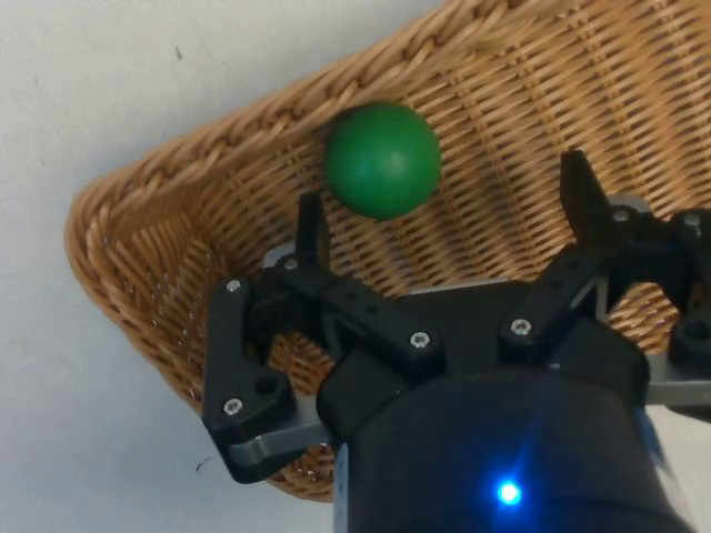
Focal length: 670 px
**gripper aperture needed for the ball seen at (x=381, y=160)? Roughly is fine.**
around 4 cm

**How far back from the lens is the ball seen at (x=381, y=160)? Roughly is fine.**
around 24 cm

